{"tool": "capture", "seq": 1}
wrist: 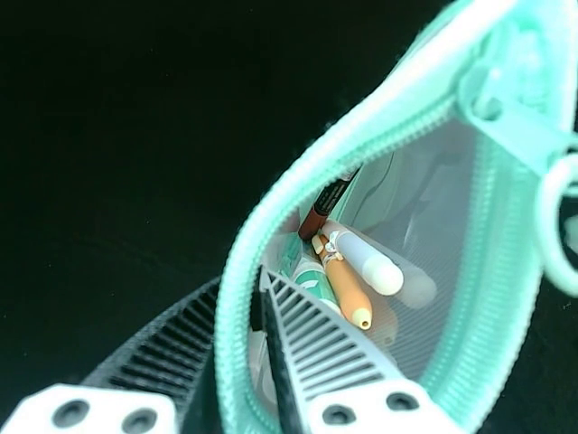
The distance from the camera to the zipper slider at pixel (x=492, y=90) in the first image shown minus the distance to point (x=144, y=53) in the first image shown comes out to -12.1 centimetres.
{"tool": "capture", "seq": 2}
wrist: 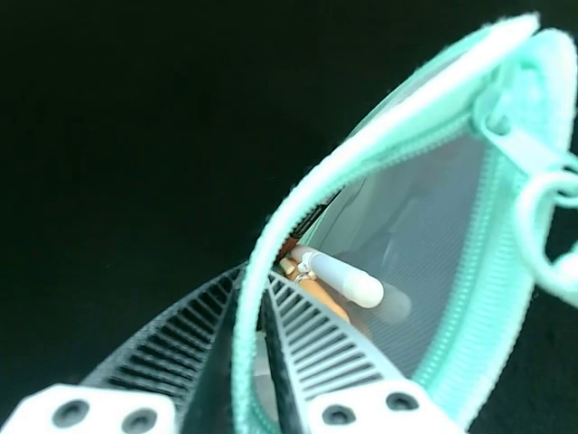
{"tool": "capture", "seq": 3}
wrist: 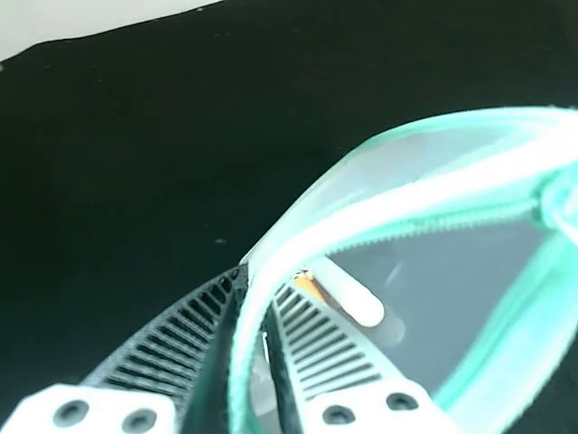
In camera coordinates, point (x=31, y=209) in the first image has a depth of 22.1 centimetres.
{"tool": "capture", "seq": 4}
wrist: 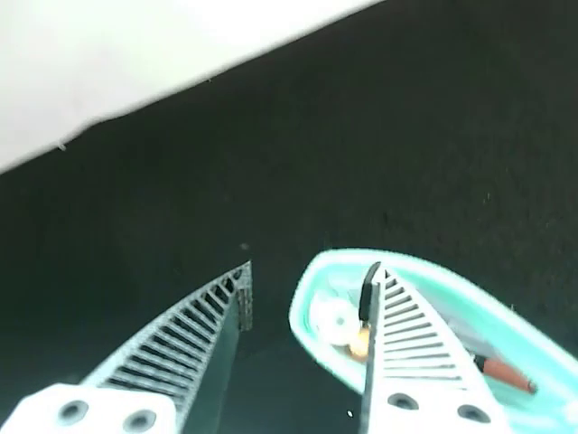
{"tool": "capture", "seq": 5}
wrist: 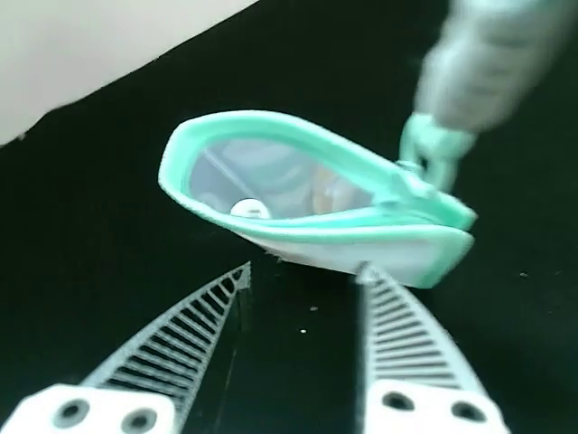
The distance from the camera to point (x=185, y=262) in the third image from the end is 27.8 centimetres.
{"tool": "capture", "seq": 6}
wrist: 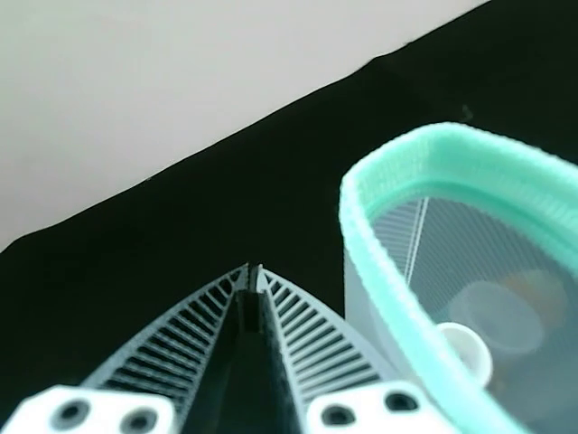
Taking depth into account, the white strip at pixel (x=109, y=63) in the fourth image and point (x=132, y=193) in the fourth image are 14.2 centimetres apart.
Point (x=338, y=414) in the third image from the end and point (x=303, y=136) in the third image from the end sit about 24.3 centimetres from each other.
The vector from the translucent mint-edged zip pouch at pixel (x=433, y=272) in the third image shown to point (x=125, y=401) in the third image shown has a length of 22.6 centimetres.
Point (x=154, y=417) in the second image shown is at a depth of 7.2 centimetres.
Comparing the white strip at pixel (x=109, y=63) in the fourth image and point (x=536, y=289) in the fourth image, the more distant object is the white strip at pixel (x=109, y=63) in the fourth image.
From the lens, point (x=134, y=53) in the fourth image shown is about 42.8 centimetres away.
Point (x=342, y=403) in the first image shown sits 7.5 centimetres from the camera.
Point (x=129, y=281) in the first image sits 22.4 centimetres from the camera.
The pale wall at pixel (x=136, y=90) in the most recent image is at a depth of 37.0 centimetres.
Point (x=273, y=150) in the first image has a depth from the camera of 21.8 centimetres.
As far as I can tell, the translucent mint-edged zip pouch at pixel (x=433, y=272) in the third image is 26.0 centimetres from the camera.
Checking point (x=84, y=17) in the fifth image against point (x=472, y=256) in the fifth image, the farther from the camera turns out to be point (x=84, y=17) in the fifth image.
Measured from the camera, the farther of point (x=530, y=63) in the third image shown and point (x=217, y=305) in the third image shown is point (x=530, y=63) in the third image shown.
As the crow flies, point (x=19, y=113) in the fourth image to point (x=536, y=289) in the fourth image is 52.4 centimetres.
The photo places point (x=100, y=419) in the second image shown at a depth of 6.9 centimetres.
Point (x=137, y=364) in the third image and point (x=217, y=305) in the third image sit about 2.9 centimetres from each other.
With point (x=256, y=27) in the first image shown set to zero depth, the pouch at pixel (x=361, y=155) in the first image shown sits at -11.4 centimetres.
